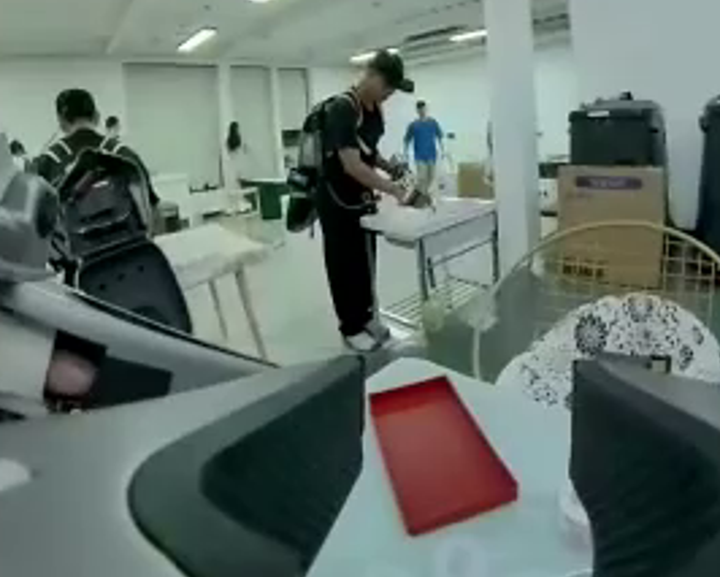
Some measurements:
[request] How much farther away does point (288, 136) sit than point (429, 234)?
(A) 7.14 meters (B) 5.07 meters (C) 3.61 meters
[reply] (C) 3.61 meters
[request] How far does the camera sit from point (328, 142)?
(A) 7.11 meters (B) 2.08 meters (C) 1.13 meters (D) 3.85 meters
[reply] (B) 2.08 meters
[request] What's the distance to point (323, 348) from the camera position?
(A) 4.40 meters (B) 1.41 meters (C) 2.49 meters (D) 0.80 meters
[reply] (C) 2.49 meters
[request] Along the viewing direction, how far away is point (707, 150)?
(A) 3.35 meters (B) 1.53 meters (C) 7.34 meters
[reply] (B) 1.53 meters
